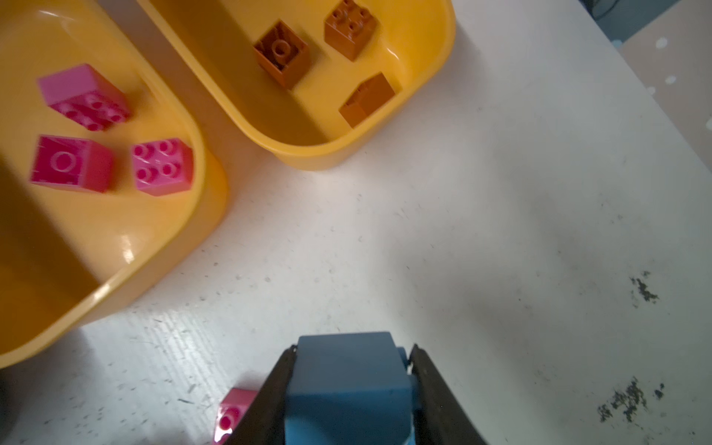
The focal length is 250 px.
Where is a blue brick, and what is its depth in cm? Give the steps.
Location: (349, 390)
Opposite edges: (287, 388), (411, 388)
Size in pixels = 411 - 287 = 124 px
Actual size ~ 3.7 cm
Distance from the camera = focal length * actual size / size in pixels = 250 * 3.7 / 124 = 7.5 cm
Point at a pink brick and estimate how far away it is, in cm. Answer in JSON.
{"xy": [78, 91], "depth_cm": 16.6}
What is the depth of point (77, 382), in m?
0.17
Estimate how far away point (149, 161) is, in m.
0.18
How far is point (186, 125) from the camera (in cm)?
13.9
